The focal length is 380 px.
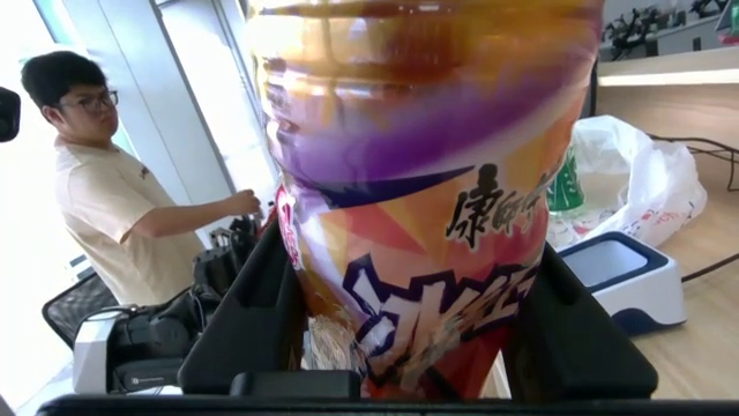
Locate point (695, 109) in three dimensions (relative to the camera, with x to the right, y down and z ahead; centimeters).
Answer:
(60.7, -17.8, 70.0)

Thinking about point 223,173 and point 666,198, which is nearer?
point 666,198

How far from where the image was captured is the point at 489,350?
8.7 cm

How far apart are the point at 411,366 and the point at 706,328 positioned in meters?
0.416

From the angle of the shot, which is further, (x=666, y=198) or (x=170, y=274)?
(x=170, y=274)

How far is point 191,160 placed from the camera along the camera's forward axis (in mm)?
2450

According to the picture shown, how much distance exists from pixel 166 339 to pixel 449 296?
0.570 meters

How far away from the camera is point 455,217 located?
0.210ft

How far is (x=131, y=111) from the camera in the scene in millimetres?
2293

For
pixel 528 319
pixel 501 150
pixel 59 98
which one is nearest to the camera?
pixel 501 150

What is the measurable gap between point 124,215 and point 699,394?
118.3 centimetres

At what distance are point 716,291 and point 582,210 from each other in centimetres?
25.2

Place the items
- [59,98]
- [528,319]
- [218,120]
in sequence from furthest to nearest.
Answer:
[218,120] > [59,98] > [528,319]

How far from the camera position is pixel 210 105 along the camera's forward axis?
3.182 meters

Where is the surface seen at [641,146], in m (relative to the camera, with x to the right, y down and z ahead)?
(0.380, -0.082, 0.525)

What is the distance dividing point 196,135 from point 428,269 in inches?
104.25

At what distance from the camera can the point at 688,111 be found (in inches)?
28.21

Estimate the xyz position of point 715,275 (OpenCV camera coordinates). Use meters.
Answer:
(0.375, 0.077, 0.408)

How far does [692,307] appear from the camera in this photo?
1.243 ft

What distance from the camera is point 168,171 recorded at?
2.421 meters

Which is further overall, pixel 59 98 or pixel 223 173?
pixel 223 173

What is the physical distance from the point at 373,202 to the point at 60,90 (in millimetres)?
1276

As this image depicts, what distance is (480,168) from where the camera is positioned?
0.060 metres
